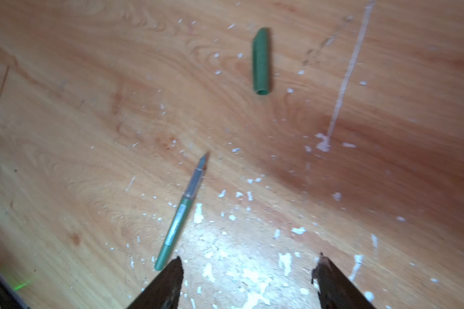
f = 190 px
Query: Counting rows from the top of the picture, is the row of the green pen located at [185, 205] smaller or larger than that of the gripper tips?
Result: smaller
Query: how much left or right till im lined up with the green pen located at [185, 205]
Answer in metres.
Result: 0.07 left
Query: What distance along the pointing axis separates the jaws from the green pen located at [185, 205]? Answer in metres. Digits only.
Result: 0.09
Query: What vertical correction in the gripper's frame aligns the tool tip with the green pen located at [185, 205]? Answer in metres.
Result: 0.03 down
